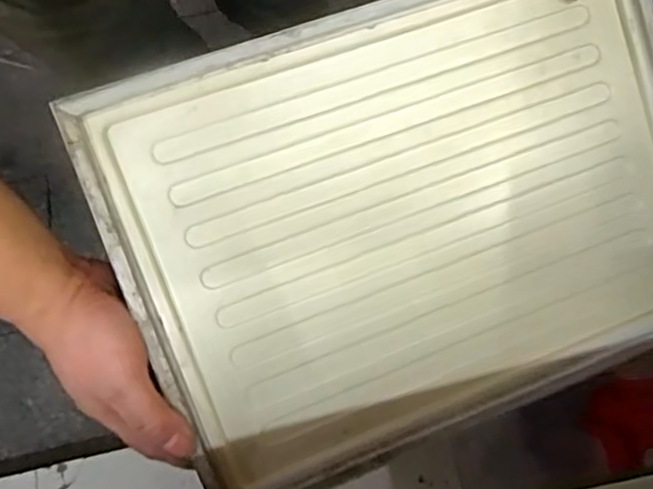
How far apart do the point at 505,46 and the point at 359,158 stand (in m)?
0.14

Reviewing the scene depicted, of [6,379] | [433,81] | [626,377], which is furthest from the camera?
[6,379]

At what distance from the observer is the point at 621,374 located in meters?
0.88

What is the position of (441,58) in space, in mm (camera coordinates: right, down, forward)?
(83, -135, 421)

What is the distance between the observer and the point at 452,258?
0.45m

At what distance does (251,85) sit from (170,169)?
0.08m

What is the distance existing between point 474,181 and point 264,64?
0.574 ft

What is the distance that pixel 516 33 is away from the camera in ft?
1.40

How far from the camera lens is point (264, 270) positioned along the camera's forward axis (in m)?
0.43

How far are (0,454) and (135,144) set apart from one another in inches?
37.30

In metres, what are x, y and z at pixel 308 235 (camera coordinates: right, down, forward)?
(-0.012, -0.007, 0.434)

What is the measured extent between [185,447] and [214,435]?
0.99 inches

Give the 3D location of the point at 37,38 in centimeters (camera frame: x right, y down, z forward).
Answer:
(-28.8, -20.8, 61.7)

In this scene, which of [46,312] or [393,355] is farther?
[393,355]

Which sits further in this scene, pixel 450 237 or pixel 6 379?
pixel 6 379

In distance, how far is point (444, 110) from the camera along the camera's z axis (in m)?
0.43

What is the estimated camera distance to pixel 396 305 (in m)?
0.45

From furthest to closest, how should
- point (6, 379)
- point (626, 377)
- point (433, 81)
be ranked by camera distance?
point (6, 379) > point (626, 377) > point (433, 81)

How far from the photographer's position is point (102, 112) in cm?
38.8

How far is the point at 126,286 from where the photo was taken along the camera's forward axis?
0.40m

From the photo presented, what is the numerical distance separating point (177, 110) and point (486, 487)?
28.62 inches

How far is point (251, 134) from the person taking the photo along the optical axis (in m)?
0.41

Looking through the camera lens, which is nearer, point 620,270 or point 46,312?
point 46,312
